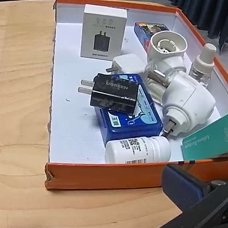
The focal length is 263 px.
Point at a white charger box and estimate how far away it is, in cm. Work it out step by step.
Location: (103, 31)
Opposite edges: (82, 30), (123, 35)
Size in the image = √((123 − 82)² + (35 − 30)²) = 41 px
Physical size ≈ 5.0 cm
Distance = focal length × physical size / size in the image = 263 × 5.0 / 41 = 32.1 cm
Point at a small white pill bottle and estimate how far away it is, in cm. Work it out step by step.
Location: (137, 150)
Opposite edges: (105, 151), (171, 149)
Size in the image = √((171 − 105)² + (151 − 149)²) = 66 px
Physical size ≈ 5.5 cm
Distance = focal length × physical size / size in the image = 263 × 5.5 / 66 = 21.9 cm
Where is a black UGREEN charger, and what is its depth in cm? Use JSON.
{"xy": [114, 90], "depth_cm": 22.4}
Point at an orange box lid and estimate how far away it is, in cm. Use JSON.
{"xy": [114, 175], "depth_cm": 18.6}
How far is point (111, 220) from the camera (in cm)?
18.6
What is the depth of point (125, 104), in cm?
22.3
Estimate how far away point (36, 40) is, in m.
0.362
